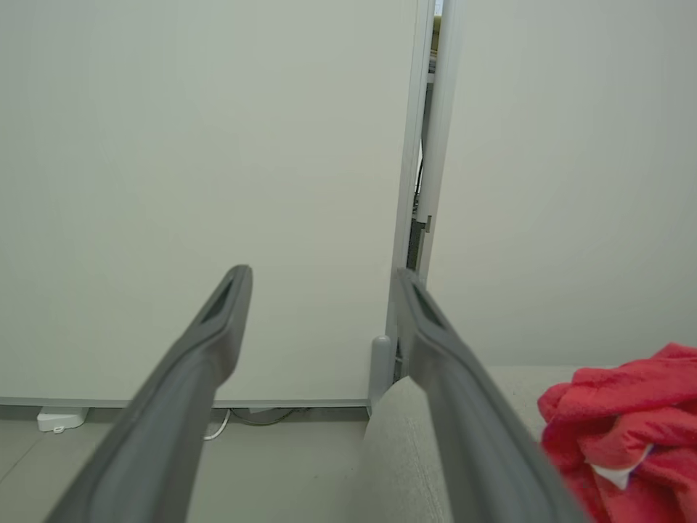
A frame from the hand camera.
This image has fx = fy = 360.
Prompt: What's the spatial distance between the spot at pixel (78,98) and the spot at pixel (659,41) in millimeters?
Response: Approx. 1012 millimeters.

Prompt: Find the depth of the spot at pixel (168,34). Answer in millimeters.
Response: Approx. 539 millimeters.

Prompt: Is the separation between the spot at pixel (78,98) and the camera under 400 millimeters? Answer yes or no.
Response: No.

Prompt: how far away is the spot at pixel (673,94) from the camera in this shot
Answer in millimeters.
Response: Approx. 664 millimeters.

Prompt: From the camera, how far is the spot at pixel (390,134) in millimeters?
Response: Approx. 634 millimeters.

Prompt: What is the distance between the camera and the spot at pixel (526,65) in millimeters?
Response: Approx. 620 millimeters.

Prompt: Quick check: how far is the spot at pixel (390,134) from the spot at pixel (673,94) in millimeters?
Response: Approx. 538 millimeters.

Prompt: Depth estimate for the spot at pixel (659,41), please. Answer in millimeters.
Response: Approx. 628 millimeters.

